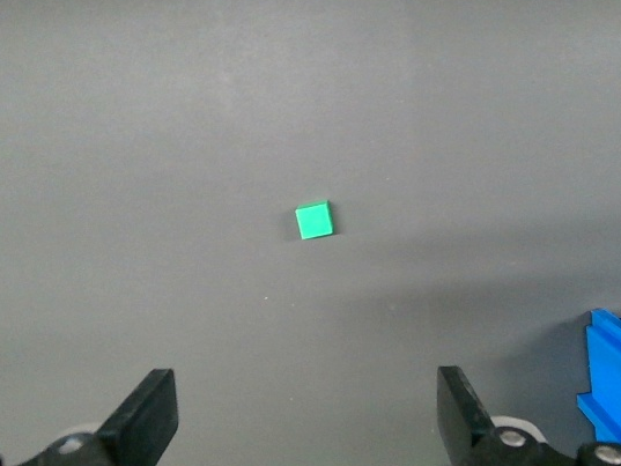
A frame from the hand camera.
(1) What's the length of the vector from point (256, 69) to the green cube located at (316, 220)?
Solution: 18.4cm
(2) What's the camera depth reading for the green cube located at (316, 220)?
Solution: 51.6cm
(3) which is deeper point (145, 45) or point (271, 385)
Solution: Point (271, 385)
(4) Is the camera more than 90cm away from point (106, 105)? Reply YES or NO.
Solution: NO
(5) How far is point (256, 69) from where the picture was taken?
Solution: 51.0cm
